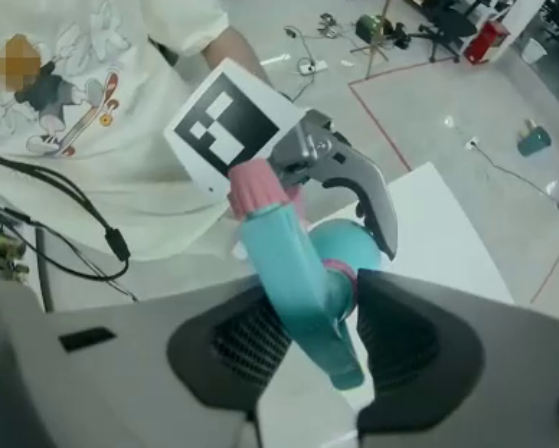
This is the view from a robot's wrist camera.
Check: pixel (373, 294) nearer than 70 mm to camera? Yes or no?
no
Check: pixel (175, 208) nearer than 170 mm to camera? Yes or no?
no
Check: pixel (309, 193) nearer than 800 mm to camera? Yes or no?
no
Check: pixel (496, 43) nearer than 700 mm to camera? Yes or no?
no
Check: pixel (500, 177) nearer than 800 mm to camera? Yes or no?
no
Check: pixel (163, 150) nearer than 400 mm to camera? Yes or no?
yes
